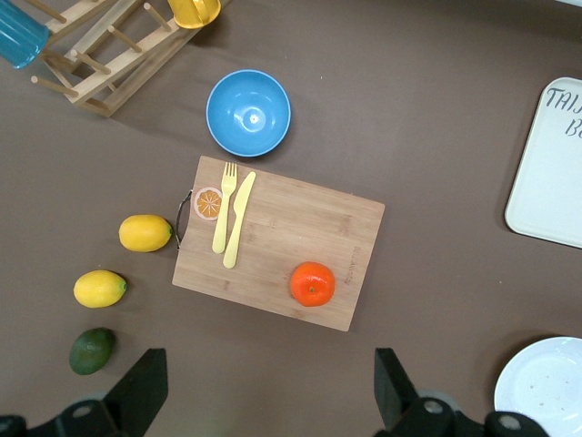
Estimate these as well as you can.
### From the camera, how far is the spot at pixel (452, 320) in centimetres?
Roughly 63.4 centimetres.

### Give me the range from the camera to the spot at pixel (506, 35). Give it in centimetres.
Roughly 57.8 centimetres.

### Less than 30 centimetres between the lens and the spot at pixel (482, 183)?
Nope.

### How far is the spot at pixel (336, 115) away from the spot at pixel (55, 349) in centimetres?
Roughly 67.9 centimetres.

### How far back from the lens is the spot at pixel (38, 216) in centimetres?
Roughly 63.6 centimetres.

